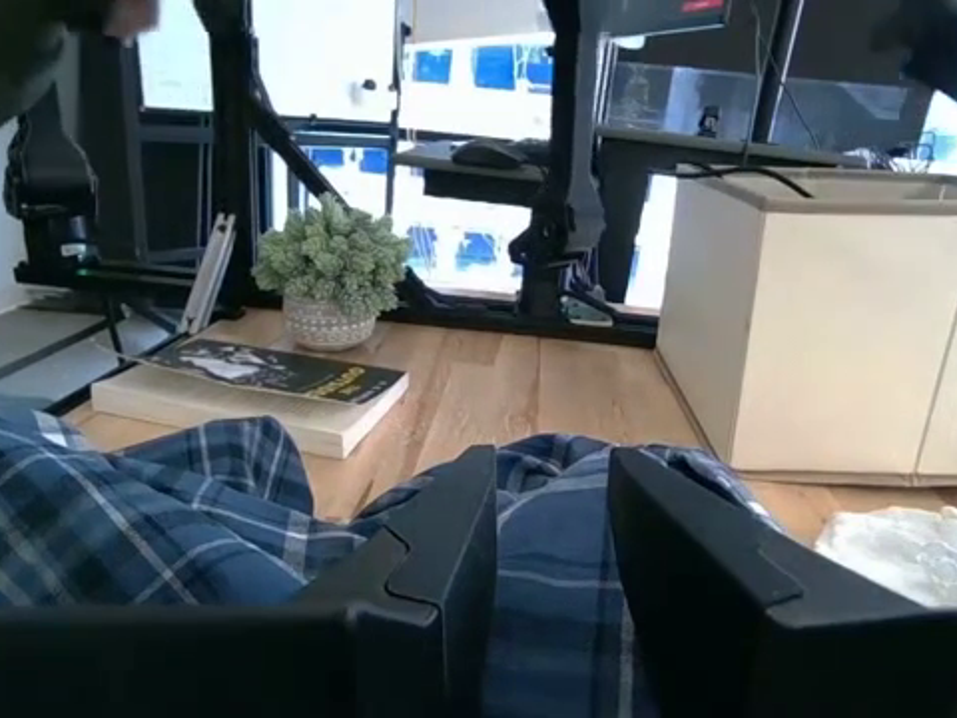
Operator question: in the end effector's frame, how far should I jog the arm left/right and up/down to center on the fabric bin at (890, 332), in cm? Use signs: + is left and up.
-23.6, -6.7
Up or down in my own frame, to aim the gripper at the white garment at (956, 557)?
down
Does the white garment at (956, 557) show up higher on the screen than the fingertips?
no
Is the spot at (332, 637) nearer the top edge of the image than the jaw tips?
no
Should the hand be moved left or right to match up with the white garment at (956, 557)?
right
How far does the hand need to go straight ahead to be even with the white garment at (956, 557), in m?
0.176
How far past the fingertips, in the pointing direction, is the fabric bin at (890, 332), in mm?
287
